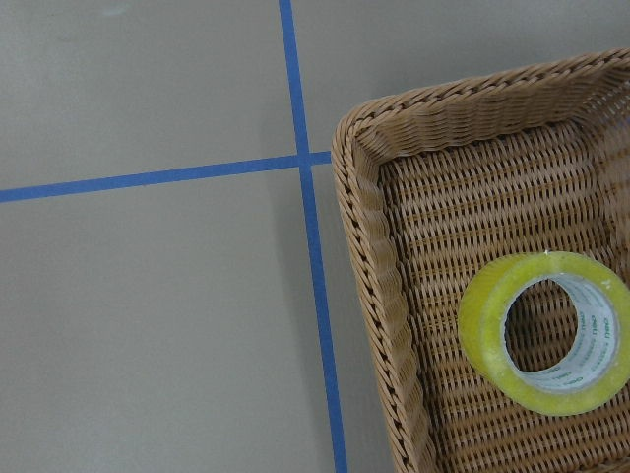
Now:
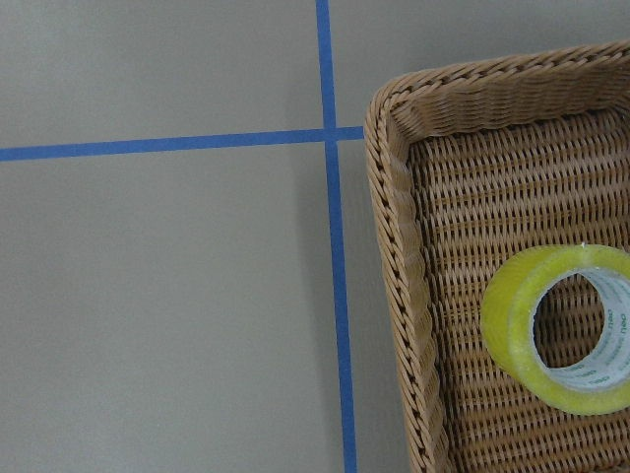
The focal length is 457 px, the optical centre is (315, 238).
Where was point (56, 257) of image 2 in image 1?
[48, 292]
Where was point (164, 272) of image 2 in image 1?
[152, 301]
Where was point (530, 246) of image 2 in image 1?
[501, 256]
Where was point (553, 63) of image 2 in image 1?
[506, 83]
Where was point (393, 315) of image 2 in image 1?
[369, 331]
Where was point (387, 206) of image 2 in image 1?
[357, 227]
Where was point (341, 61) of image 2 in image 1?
[310, 90]
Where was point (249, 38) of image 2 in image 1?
[222, 74]
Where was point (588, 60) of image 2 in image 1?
[539, 78]
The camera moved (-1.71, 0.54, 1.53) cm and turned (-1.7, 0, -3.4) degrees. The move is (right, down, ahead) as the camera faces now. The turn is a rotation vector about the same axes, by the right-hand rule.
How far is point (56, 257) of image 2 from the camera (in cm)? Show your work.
Same point in image 1: (48, 292)
Lens distortion: small
Without the rotation = (48, 292) rotated by (1.7, 0, 3.4) degrees = (46, 262)
Parallax in x = 46 − 56 = -10 px
Pixels from centre = 46 − 315 = -269 px
Depth = (focal length × move right − pixels from centre × move ahead) / parallax = (457 × (-1.71) − (-269) × 1.53) / (-10) = (-781.47 − (-411.57)) / (-10) = -369.9 / (-10) = 37.0 cm
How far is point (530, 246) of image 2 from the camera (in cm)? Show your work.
Same point in image 1: (501, 256)
Lens distortion: small
Without the rotation = (501, 256) rotated by (1.7, 0, 3.4) degrees = (500, 253)
Parallax in x = 500 − 530 = -30 px
Pixels from centre = 500 − 315 = 185 px
Depth = (focal length × move right − pixels from centre × move ahead) / parallax = (457 × (-1.71) − 185 × 1.53) / (-30) = (-781.47 − 283.05) / (-30) = -1064.52 / (-30) = 35.5 cm
